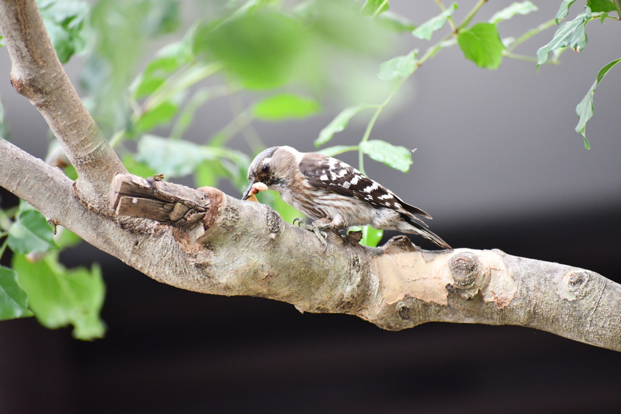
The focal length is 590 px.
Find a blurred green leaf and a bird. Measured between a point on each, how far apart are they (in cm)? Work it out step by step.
Blurred green leaf: pixel (184, 156), depth ≈ 37.6 cm
Bird: pixel (333, 193), depth ≈ 37.2 cm
Difference across the image ≈ 9.8 cm
Depth difference = 37.6 - 37.2 = 0.4 cm
Distance = √(difference across the image² + depth difference²) = √(9.8² + 0.4²) = 9.8 cm
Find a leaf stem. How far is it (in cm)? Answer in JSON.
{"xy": [372, 123], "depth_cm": 32.3}
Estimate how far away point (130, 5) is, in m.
0.131
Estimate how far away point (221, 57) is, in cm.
13.0
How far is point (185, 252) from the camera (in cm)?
27.6
